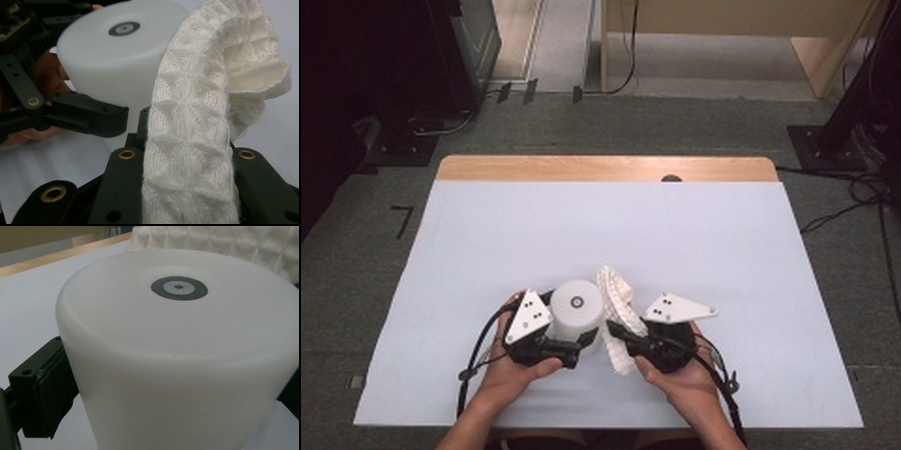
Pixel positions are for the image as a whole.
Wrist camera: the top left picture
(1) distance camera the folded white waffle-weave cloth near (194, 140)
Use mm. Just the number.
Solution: 61
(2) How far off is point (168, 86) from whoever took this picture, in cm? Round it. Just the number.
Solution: 7
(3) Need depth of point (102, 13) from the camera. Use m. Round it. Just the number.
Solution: 0.14
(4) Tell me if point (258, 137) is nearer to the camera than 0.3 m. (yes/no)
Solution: yes
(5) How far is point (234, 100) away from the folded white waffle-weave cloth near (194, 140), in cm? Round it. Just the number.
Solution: 5
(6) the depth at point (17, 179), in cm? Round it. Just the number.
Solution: 22
